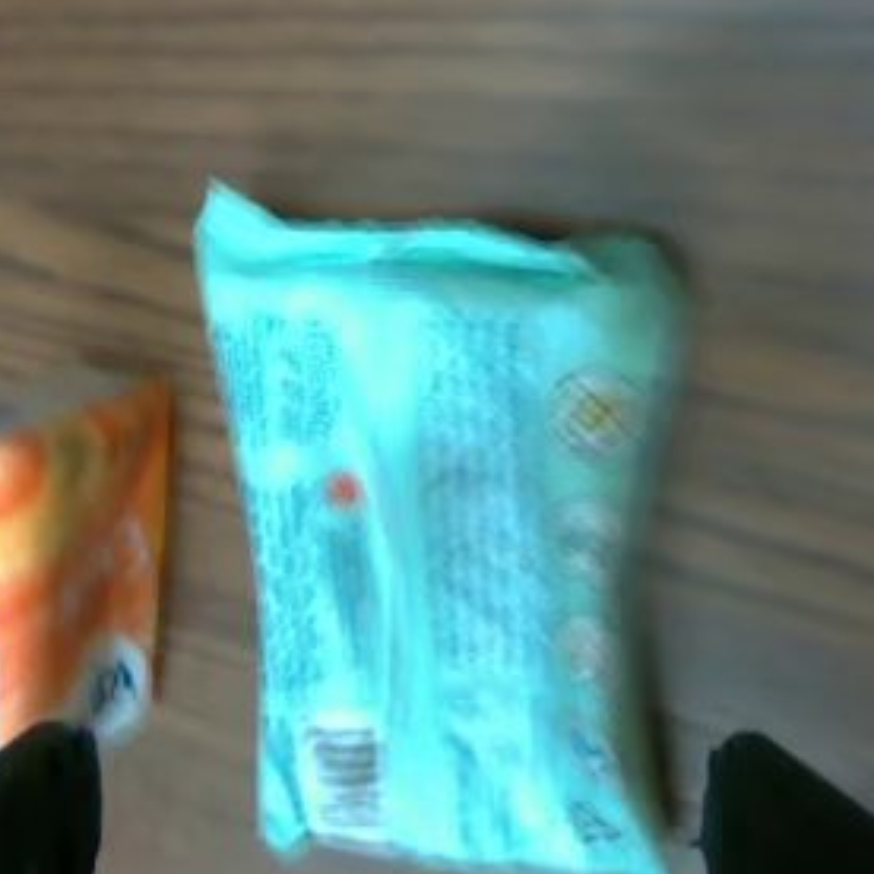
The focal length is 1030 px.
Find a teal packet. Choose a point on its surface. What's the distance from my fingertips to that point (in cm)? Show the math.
Where the fingertips would meet: pixel (407, 781), depth ≈ 9.5 cm
Teal packet: pixel (451, 349), depth ≈ 16.0 cm
Ahead = object depth − fingertip depth = 16.0 − 9.5 = 6.5 cm
Right of the fingertips ≈ 0.7 cm
Down from the fingertips ≈ -4.3 cm
Straight-line distance = √(ahead² + right² + down²) = √(6.5² + 0.7² + (-4.3)²) = 7.8 cm
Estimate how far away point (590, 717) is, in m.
0.173
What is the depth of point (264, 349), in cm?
17.2
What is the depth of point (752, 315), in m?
0.167
